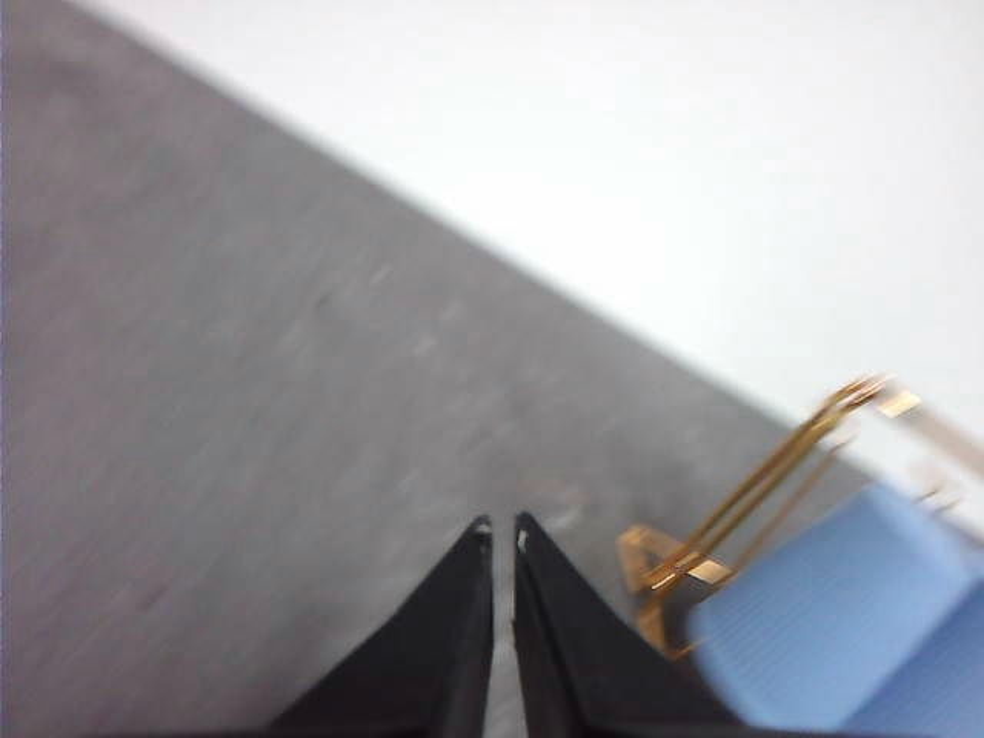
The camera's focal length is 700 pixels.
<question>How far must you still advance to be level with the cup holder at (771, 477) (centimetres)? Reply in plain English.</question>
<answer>Only counting the approach direction, the cup holder at (771, 477) is forward of the fingertip plane by 21.9 centimetres.</answer>
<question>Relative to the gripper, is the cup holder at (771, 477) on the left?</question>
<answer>no</answer>
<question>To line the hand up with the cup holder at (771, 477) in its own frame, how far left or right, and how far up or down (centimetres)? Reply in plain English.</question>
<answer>The in-plane displacement from the gripper axis to the cup holder at (771, 477) amounts to 13.9 centimetres to the right and 11.0 centimetres down.</answer>
